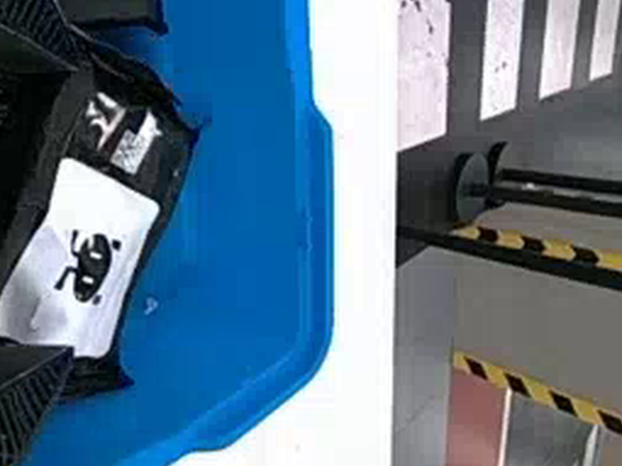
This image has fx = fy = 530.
- Is the white label located at <79, 257> more than 0.9 feet from where the picture was taken?
- No
- What's the distance from my viewpoint to the surface at <184, 462>? A rough figure will do.
- 1 foot from the camera.
- Measure the straight-line distance from the surface at <184, 462> to the surface at <571, 242>. A rough figure will do.
- It comes to 7 feet.
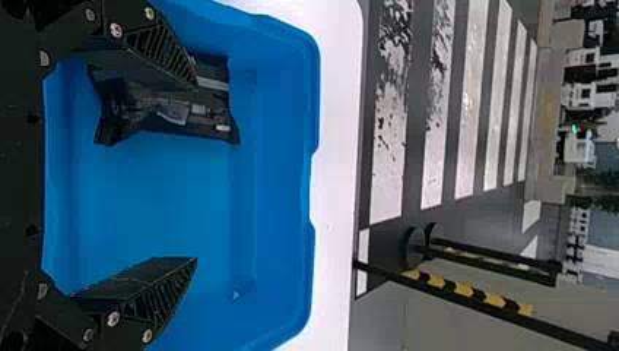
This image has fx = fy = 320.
- Is the surface at <556, 265> more than 3 feet from where the picture was taken?
- Yes
- What's the distance from my viewpoint to the surface at <504, 116>? A rough figure will do.
- 13 feet from the camera.
- Measure the straight-line distance from the black pouch located at <171, 110> to the surface at <556, 265>. A rough figure will do.
- It comes to 8 feet.
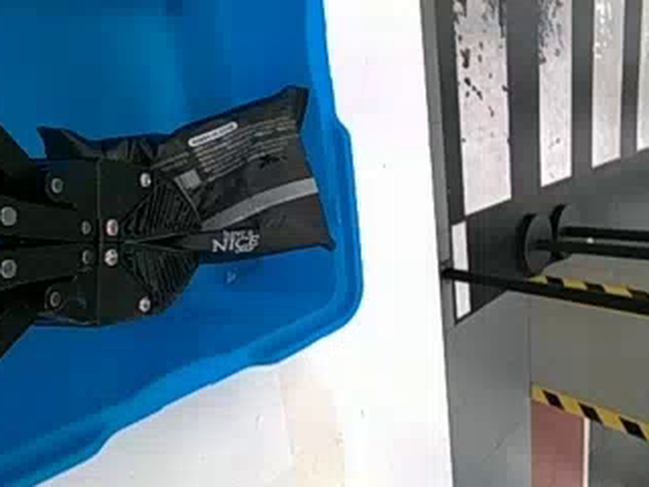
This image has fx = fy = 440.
- Is the pouch located at <266, 193> more than 0.4 feet from where the picture was taken?
- Yes
- What's the distance from my viewpoint to the surface at <487, 343>? A rough figure will do.
- 7 feet from the camera.
- Measure the straight-line distance from the surface at <487, 343> to the pouch located at <266, 193>. A rough figure will do.
- It comes to 7 feet.
